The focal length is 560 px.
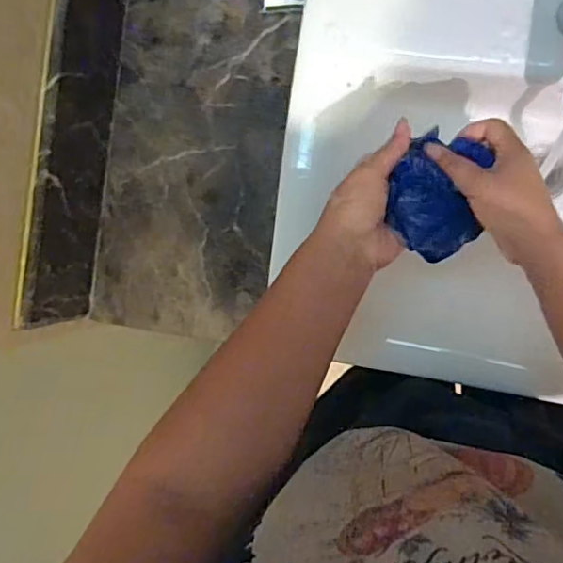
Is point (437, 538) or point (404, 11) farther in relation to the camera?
point (404, 11)

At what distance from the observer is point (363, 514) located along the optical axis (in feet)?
0.975

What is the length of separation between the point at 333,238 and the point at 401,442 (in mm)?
161

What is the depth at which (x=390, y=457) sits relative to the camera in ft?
1.127

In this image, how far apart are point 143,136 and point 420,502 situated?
571 millimetres

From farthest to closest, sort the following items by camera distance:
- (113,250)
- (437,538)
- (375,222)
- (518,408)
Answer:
(113,250)
(518,408)
(375,222)
(437,538)

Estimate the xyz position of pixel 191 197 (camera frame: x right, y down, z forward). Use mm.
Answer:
(-101, -102, 699)

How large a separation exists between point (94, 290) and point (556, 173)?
0.584m

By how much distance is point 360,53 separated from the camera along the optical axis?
542 millimetres

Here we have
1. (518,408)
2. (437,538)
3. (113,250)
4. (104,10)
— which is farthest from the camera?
(113,250)

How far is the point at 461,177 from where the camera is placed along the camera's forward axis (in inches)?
16.77

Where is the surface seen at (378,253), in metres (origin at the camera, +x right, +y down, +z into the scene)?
(0.078, -0.022, 0.436)

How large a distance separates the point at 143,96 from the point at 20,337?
310 millimetres

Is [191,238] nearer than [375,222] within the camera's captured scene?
No

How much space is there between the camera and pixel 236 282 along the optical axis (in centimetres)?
70.0

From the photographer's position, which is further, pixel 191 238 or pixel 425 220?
pixel 191 238

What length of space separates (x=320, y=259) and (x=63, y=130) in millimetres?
387

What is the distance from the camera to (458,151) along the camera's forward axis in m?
0.443

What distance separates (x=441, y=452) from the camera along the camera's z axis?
33.0cm

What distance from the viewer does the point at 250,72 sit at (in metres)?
0.672

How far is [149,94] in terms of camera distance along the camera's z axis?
710mm

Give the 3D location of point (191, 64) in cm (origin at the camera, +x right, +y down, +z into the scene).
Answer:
(-10.1, -26.0, 68.7)

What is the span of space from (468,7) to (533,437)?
39.9 cm
